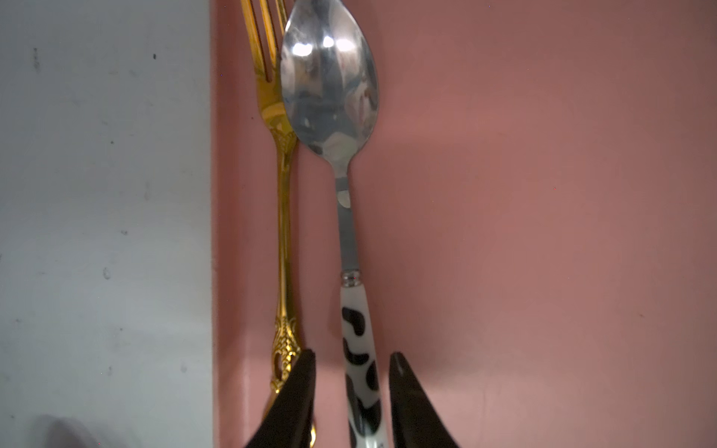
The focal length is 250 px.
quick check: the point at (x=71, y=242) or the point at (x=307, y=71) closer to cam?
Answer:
point at (x=307, y=71)
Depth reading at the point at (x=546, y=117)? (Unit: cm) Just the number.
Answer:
9.5
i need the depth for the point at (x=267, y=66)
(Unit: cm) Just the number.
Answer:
10.7
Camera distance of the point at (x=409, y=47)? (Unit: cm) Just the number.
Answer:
10.0
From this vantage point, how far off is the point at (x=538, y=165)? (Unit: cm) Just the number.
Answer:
9.6
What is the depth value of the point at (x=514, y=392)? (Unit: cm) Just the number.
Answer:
10.2
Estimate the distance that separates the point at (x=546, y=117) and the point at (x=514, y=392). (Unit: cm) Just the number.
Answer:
10.2
